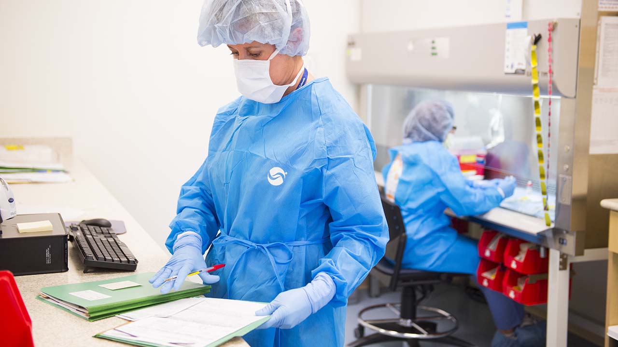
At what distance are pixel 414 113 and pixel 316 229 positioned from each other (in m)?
1.71

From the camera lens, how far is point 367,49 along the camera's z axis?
342cm

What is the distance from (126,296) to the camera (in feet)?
3.84

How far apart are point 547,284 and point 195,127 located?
208 cm

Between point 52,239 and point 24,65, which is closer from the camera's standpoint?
point 52,239

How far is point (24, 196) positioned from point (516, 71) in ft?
6.52

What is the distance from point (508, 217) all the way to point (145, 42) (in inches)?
84.6

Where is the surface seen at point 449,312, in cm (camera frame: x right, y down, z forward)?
(82, 82, 345)

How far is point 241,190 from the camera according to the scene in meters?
1.34

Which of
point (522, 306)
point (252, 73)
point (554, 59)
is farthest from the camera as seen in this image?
point (522, 306)

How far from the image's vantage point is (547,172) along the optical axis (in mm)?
2486

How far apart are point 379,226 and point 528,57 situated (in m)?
1.30

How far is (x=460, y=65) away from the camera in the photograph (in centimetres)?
265

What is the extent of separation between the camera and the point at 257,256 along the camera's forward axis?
133cm

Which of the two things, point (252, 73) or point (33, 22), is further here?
point (33, 22)

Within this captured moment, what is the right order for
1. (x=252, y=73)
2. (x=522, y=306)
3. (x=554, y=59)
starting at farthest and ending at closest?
1. (x=522, y=306)
2. (x=554, y=59)
3. (x=252, y=73)

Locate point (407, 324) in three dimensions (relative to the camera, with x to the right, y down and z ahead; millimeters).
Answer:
(476, 729, 2834)

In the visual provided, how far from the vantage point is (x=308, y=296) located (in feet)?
3.83

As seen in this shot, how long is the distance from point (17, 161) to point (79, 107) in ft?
1.61

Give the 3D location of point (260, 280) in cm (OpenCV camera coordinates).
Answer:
(-11, 24, 132)

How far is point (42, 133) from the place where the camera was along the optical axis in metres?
3.21

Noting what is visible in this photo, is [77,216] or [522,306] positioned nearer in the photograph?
[77,216]

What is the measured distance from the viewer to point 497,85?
2463 mm
